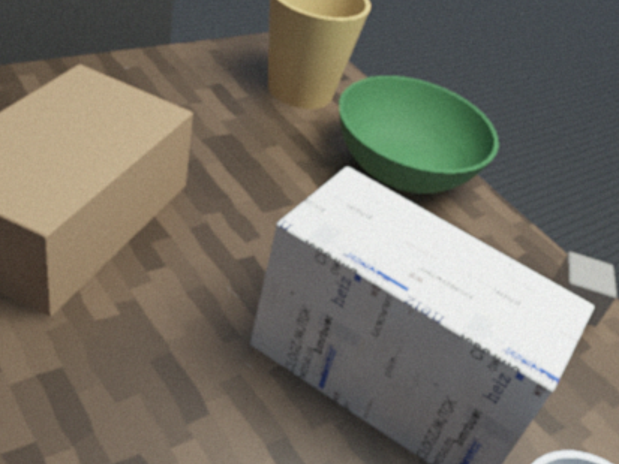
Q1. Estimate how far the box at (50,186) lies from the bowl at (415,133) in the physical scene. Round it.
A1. ~33 cm

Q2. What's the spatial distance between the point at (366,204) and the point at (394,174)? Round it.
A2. ~15 cm

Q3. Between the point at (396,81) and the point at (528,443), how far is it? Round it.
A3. ~33 cm

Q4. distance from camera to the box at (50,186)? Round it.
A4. ~41 cm

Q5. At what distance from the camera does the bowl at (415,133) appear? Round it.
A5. ~63 cm

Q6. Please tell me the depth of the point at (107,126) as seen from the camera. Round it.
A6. ~46 cm

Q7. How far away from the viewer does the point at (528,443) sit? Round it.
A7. ~42 cm

